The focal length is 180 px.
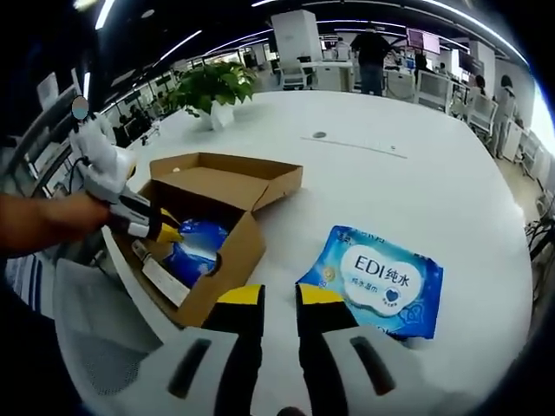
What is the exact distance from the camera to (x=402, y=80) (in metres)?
1.720

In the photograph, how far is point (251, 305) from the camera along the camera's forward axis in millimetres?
83

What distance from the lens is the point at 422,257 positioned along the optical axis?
0.173 meters

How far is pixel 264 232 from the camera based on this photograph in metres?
0.298

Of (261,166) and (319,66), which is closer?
(261,166)

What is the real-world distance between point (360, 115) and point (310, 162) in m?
0.360

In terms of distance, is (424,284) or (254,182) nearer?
(424,284)

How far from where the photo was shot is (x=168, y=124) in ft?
3.738

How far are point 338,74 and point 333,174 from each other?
2921 mm

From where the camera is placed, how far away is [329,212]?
0.982ft

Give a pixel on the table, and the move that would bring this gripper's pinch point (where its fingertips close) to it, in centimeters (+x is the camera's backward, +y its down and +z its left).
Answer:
(416, 199), offset (-14.8, -6.5, -25.3)

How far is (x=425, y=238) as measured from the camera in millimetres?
221

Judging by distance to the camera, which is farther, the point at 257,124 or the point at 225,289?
the point at 257,124

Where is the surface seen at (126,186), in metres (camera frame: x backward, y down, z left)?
(-0.223, -0.030, 0.250)

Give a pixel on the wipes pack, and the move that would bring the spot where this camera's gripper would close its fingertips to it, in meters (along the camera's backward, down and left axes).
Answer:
[381,282], offset (-0.044, 0.034, -0.106)

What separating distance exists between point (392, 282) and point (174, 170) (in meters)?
0.484

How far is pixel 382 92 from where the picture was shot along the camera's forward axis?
6.712ft

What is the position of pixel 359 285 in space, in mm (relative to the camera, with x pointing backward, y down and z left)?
(-176, 91, -91)

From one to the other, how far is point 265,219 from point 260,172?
0.358 ft
